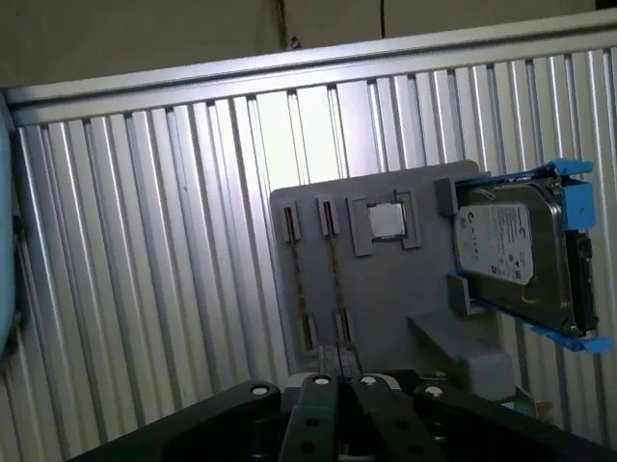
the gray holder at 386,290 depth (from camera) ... 374 mm
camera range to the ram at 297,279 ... 368 mm
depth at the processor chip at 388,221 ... 363 mm
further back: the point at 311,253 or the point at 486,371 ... the point at 311,253
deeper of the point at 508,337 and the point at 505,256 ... the point at 508,337
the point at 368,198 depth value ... 368 mm
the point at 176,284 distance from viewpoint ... 374 mm
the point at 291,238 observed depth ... 356 mm
